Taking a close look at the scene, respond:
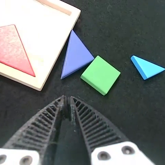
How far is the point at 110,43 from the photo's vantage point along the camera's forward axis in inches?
8.27

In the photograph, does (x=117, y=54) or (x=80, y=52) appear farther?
(x=117, y=54)

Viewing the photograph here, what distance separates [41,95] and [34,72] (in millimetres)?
26

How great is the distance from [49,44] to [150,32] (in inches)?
6.00

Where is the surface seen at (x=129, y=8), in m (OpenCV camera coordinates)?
(0.072, -0.114, 0.241)

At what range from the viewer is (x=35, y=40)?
0.183 meters

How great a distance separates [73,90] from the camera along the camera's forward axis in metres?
0.175

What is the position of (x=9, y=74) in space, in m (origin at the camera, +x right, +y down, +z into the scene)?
(-0.075, -0.009, 0.161)

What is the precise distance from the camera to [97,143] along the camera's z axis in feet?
0.284

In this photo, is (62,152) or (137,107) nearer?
(62,152)

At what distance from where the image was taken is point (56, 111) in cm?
11.3

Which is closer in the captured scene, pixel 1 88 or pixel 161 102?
pixel 1 88

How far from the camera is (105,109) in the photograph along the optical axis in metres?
0.176

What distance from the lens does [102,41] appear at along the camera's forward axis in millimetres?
208

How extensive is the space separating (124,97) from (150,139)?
54 mm

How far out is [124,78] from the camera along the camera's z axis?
19.6 centimetres

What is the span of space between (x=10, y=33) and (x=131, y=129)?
174 millimetres
